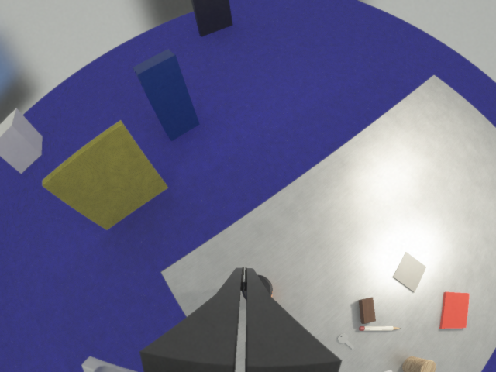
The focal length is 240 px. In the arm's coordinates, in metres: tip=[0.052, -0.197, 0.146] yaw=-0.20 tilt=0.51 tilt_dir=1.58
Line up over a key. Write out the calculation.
Key: at (345, 339)
Where the gripper would land: (260, 292)
Gap right in the picture ≈ 0.185 m
Gap up in the picture ≈ -0.109 m
Picture right, in the arm's axes = (cos(yaw), sin(yaw)) = (cos(-0.20), sin(-0.20)) = (0.980, -0.199)
Picture up, in the arm's axes = (-sin(yaw), cos(yaw)) = (0.199, 0.980)
Move = gap right × picture right + gap up × picture up = 0.185 × (0.980, -0.199) + (-0.109) × (0.199, 0.980) = (0.160, -0.144) m
Target = tip + move = (0.052, -0.197) + (0.160, -0.144) = (0.212, -0.341) m
Distance to move = √(0.160² + (-0.144)²) = 0.215 m
Already lined up (within 0.02 m)? 0.215 ≥ 0.02, so no
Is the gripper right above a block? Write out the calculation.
Block: at (366, 310)
Where the gripper would land: (260, 292)
Gap right in the picture ≈ 0.232 m
Gap up in the picture ≈ -0.046 m
Picture right, in the arm's axes = (cos(yaw), sin(yaw)) = (cos(-0.20), sin(-0.20)) = (0.980, -0.199)
Picture up, in the arm's axes = (-sin(yaw), cos(yaw)) = (0.199, 0.980)
Move = gap right × picture right + gap up × picture up = 0.232 × (0.980, -0.199) + (-0.046) × (0.199, 0.980) = (0.218, -0.091) m
Target = tip + move = (0.052, -0.197) + (0.218, -0.091) = (0.270, -0.288) m
Distance to move = √(0.218² + (-0.091)²) = 0.236 m
Lined up (within 0.02 m)? 0.236 ≥ 0.02, so no
